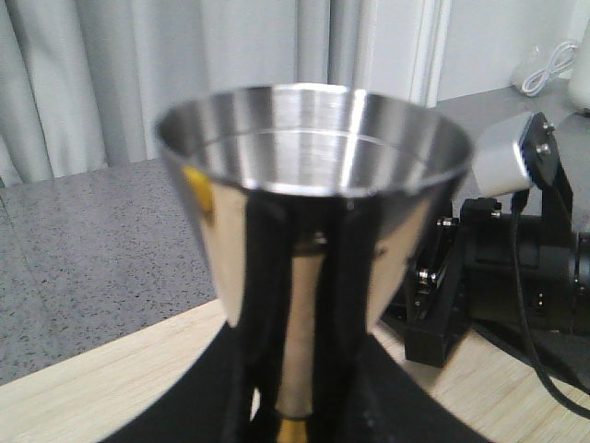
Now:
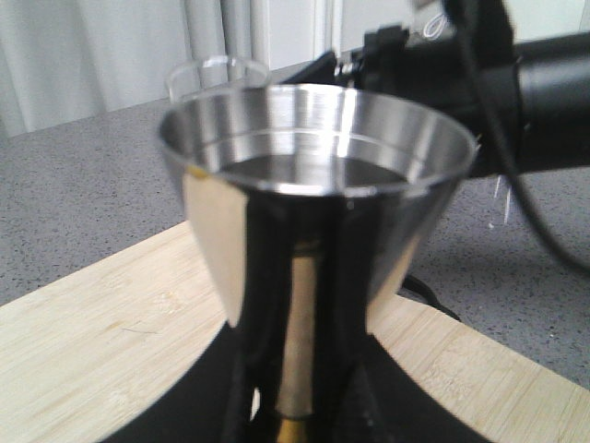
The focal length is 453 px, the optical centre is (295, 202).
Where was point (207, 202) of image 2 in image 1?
moved
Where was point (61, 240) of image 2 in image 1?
[187, 267]
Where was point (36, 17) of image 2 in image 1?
[170, 58]
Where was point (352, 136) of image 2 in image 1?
moved
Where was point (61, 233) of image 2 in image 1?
[186, 260]
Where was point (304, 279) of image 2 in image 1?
moved
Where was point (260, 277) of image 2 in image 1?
on the gripper
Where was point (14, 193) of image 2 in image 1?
[141, 217]
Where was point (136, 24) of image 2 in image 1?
[252, 68]
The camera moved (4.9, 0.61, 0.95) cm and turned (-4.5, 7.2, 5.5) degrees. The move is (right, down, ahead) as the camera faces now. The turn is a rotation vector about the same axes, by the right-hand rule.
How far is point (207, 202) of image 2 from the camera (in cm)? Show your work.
Match in image 1: it moved, so can't triangulate
Depth ≈ 6.4 cm
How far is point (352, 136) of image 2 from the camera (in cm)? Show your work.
Match in image 1: it moved, so can't triangulate
Depth ≈ 10.9 cm
